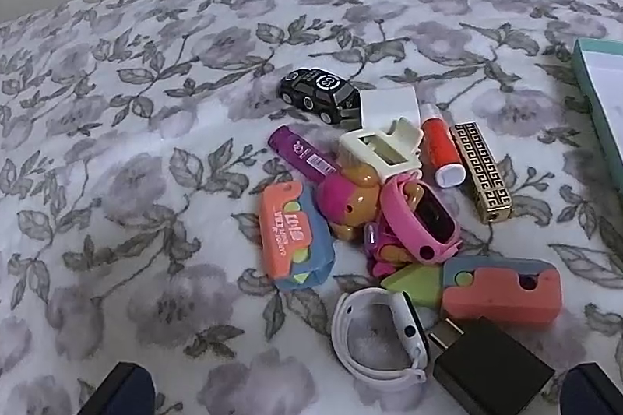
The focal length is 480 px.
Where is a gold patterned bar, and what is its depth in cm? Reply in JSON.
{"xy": [483, 182], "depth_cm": 30.6}
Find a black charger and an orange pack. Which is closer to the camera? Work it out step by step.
Black charger: pixel (487, 373), depth: about 22.5 cm
Orange pack: pixel (293, 240), depth: about 28.5 cm
Depths: 22.5 < 28.5
Closer to the camera: black charger
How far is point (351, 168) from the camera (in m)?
0.290
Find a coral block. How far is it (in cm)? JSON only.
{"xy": [502, 291], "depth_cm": 25.7}
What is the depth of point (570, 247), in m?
0.291
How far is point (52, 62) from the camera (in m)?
0.486
